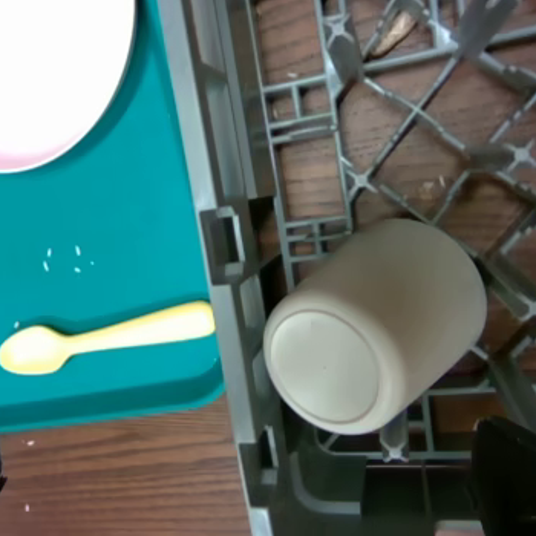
On a round trip from its current spot to the white cup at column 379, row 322 and back, does the gripper's return leg head left in the camera view?
yes
If you stood where the camera is, facing the same way, which way, right or left, would you turn your head to look straight at the white cup?
right
